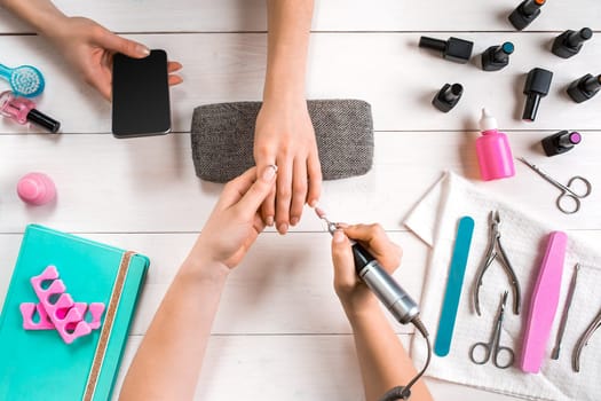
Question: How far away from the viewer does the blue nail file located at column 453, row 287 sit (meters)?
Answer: 0.956 meters

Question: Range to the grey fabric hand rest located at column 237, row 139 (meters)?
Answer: 0.947 meters

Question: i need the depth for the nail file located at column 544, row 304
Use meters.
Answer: 0.944 meters

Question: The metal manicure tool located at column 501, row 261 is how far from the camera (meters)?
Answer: 0.957 meters

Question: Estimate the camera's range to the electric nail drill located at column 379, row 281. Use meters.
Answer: 0.825 meters

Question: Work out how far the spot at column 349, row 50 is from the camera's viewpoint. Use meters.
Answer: 0.976 meters

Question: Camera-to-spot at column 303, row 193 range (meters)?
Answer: 0.879 meters

